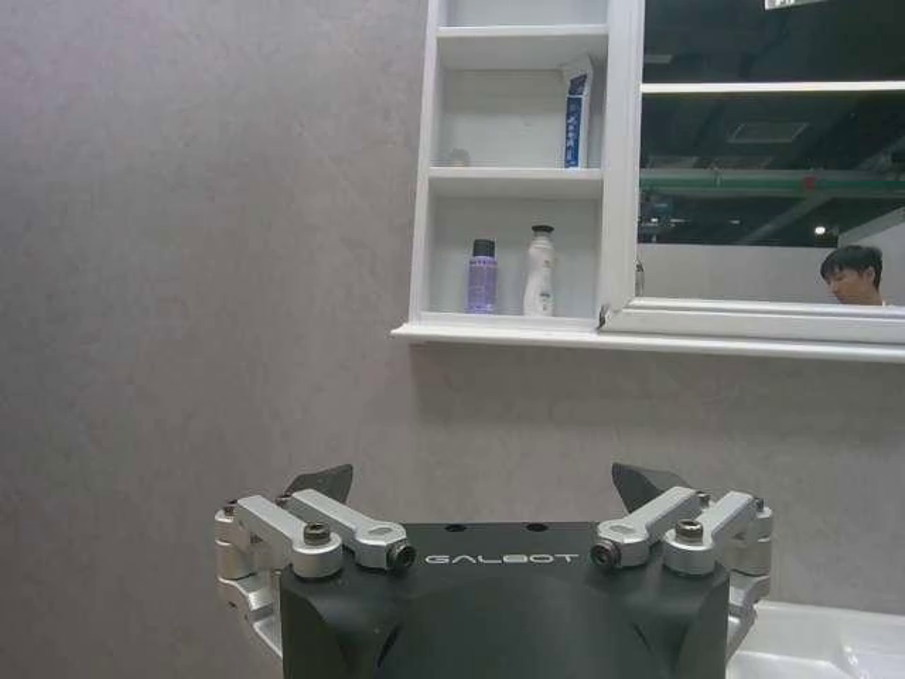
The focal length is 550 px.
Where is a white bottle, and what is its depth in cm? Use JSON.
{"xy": [539, 286], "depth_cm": 83.9}
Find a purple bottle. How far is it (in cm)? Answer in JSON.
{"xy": [482, 265], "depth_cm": 84.6}
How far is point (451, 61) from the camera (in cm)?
88.4
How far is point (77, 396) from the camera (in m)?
1.00
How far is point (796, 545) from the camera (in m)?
0.82
